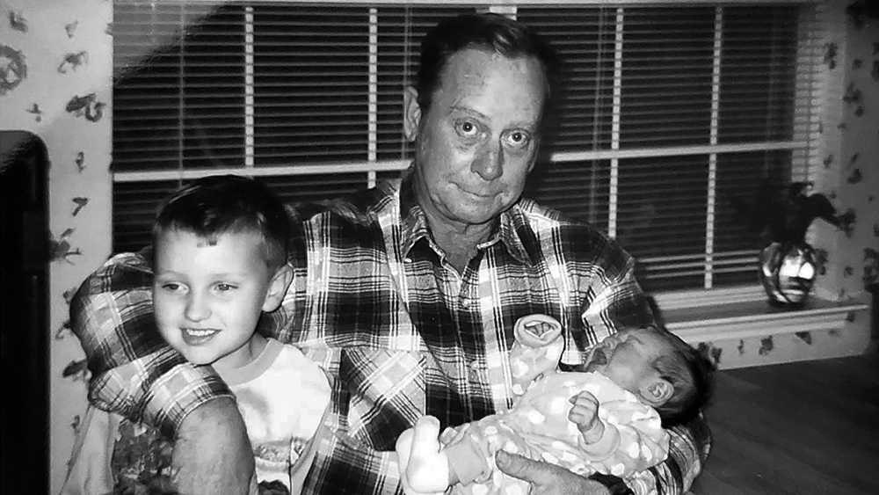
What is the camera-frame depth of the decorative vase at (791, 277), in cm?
220.3
